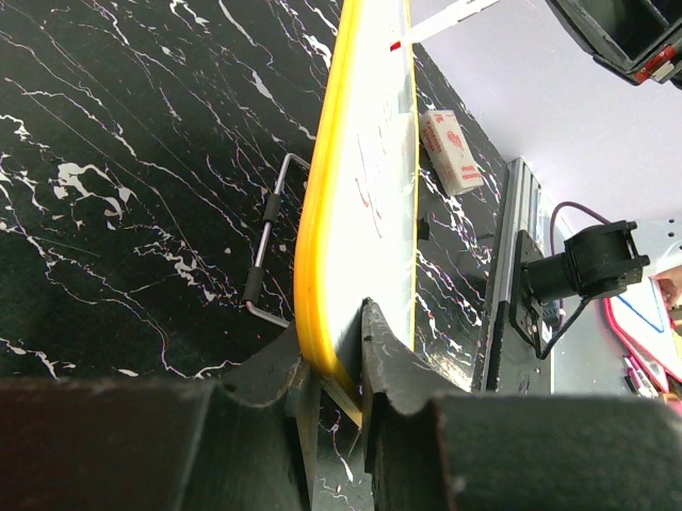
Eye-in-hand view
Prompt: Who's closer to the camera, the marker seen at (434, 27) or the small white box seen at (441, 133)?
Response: marker

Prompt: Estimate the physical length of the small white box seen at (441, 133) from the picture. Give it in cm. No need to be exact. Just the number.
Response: 12

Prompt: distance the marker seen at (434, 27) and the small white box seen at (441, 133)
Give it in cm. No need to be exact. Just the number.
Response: 32

